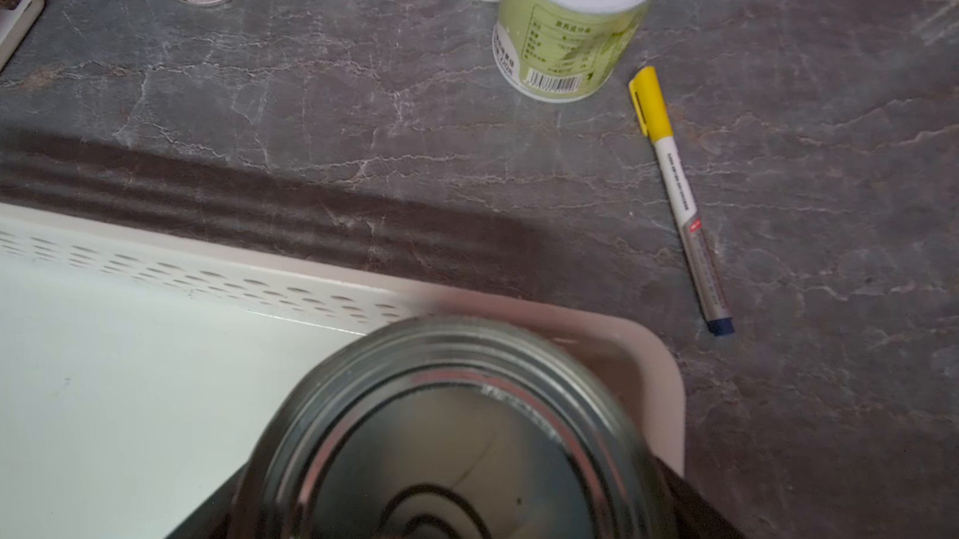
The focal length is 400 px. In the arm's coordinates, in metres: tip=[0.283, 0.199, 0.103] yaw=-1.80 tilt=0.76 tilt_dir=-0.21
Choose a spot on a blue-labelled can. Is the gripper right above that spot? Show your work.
Blue-labelled can: pixel (453, 462)
Going straight down, the gripper lands at: (450, 483)
Gap right in the picture ≈ 0.000 m
Gap up in the picture ≈ 0.007 m
Picture right, in the arm's axes = (cos(yaw), sin(yaw)) = (cos(-1.80), sin(-1.80)) = (-0.227, -0.974)
Picture up, in the arm's axes = (-sin(yaw), cos(yaw)) = (0.974, -0.227)
Move = gap right × picture right + gap up × picture up = 0.000 × (-0.227, -0.974) + 0.007 × (0.974, -0.227) = (0.007, -0.002) m
New position = tip + move = (0.283, 0.199) + (0.007, -0.002) = (0.290, 0.197) m
Length of the move = √(0.007² + (-0.002)²) = 0.007 m
Lined up (within 0.02 m)? 0.007 < 0.02, so yes
